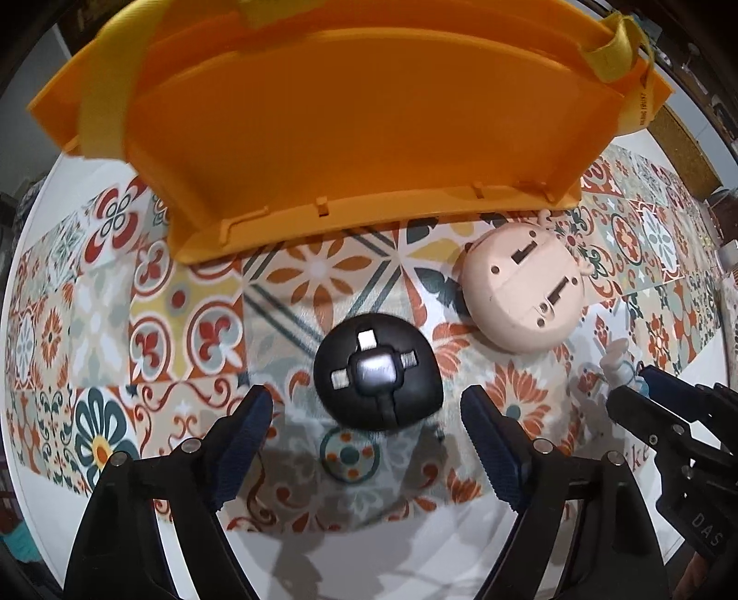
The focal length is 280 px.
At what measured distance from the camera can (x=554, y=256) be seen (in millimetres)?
121

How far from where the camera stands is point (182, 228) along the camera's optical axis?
0.432 feet

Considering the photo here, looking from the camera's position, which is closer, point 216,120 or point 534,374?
point 216,120

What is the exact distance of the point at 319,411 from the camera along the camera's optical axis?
13.5 cm

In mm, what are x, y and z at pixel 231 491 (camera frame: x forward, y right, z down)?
(69, -42, 56)

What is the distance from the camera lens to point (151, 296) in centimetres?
14.8

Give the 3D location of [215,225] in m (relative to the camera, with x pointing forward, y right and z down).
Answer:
(0.132, -0.081, -0.048)

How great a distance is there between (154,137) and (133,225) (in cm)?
15.3

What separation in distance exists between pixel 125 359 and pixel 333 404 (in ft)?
0.49

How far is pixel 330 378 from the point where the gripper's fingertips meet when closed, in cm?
2.3

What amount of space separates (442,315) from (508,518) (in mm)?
130

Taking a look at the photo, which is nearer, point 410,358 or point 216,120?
point 216,120

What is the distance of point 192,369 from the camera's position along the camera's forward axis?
0.14 metres

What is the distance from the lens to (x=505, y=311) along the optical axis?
11.8cm

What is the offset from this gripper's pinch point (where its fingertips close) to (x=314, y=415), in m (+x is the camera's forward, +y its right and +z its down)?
(0.004, -0.025, 0.016)

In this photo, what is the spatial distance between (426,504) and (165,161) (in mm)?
197

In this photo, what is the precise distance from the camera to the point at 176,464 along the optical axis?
0.198 ft

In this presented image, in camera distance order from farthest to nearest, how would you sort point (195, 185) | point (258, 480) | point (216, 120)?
point (258, 480) > point (195, 185) > point (216, 120)

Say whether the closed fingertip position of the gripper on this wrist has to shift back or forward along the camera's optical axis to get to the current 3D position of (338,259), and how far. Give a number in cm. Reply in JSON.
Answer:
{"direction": "forward", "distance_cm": 2.6}

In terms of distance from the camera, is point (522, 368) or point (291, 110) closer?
point (291, 110)

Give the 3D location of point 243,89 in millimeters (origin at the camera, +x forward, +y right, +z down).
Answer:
(61, -38, -70)

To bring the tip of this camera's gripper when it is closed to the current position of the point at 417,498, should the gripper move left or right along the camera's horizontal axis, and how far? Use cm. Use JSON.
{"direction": "right", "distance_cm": 2.7}

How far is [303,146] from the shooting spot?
101 mm

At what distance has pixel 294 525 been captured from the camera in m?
0.12

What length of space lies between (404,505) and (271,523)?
0.07m

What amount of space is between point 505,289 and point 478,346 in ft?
0.13

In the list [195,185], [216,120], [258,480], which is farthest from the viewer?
[258,480]
